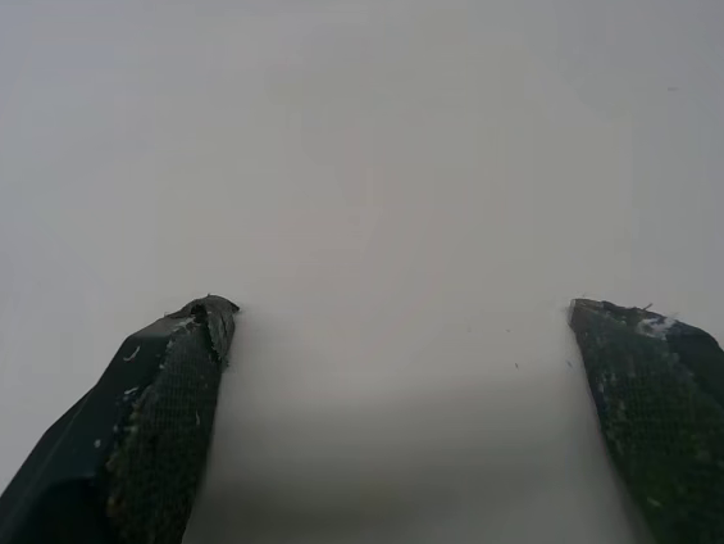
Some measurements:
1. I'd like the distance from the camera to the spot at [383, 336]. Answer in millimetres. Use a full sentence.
The estimated depth of the spot at [383, 336] from the camera is 102mm.
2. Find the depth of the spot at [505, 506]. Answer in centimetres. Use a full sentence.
The distance from the camera to the spot at [505, 506] is 8.7cm.
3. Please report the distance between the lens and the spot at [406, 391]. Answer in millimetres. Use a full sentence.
The spot at [406, 391] is at a depth of 97mm.
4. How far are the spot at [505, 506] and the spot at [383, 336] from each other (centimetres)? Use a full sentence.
The straight-line distance between the spot at [505, 506] and the spot at [383, 336] is 3.8cm.
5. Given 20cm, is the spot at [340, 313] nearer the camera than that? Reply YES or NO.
YES.
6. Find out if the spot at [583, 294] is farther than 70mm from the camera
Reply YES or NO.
YES.
